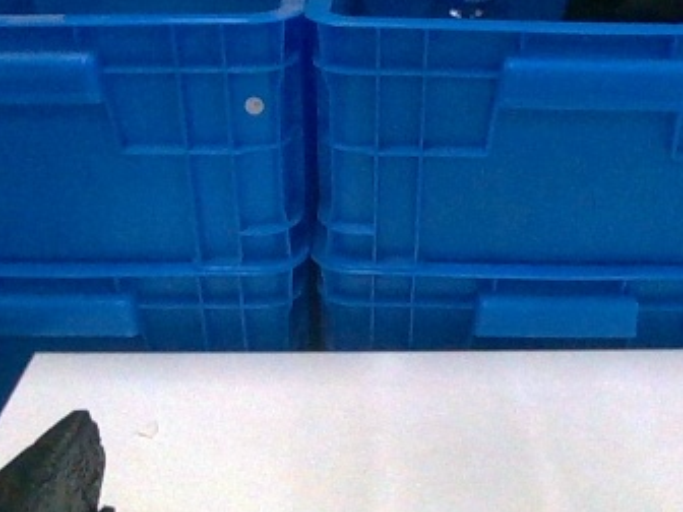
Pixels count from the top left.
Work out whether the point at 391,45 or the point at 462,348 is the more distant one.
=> the point at 462,348
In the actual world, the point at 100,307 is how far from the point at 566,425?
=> 0.292 m
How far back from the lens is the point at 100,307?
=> 0.519 m
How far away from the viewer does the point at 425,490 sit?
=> 0.431 m
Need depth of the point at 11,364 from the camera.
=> 0.561 m
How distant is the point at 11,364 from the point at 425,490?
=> 0.301 m
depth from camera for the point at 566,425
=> 0.469 m
